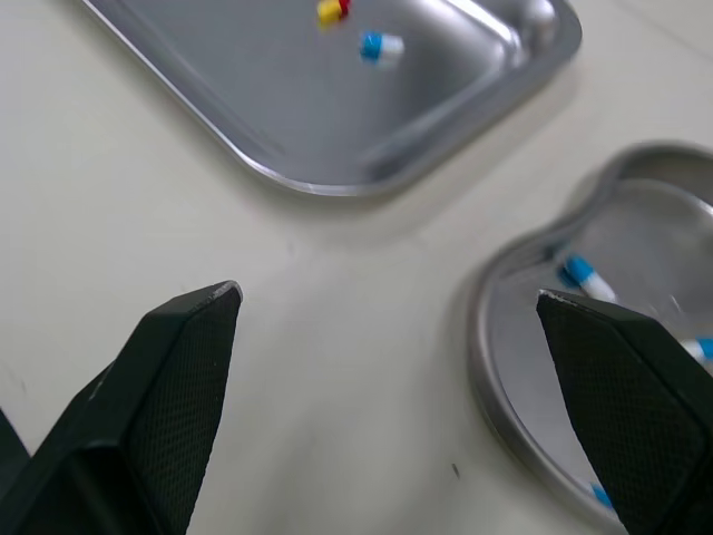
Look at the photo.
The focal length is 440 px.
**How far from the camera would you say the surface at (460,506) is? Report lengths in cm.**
The surface at (460,506) sits about 13.0cm away.

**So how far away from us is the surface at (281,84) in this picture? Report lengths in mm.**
202mm, roughly.

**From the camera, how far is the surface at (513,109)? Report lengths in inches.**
Depth: 8.4in.

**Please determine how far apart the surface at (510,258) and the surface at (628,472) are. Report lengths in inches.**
Roughly 3.7in in a straight line.

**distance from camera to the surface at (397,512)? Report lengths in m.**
It's 0.127m away.

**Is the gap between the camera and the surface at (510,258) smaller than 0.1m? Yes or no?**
no

